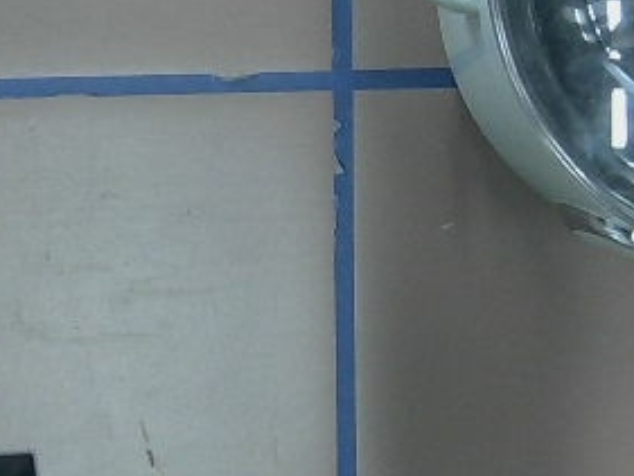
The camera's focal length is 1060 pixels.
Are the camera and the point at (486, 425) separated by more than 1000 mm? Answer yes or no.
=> no
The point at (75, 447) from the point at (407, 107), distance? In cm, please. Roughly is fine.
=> It's about 24 cm.
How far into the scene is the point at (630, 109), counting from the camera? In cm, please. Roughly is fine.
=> Looks like 47 cm.
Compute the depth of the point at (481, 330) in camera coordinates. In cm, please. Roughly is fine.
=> Depth: 53 cm.
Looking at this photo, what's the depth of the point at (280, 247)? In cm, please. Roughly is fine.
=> Approximately 53 cm.
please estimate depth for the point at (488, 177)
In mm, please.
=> 522 mm, roughly.
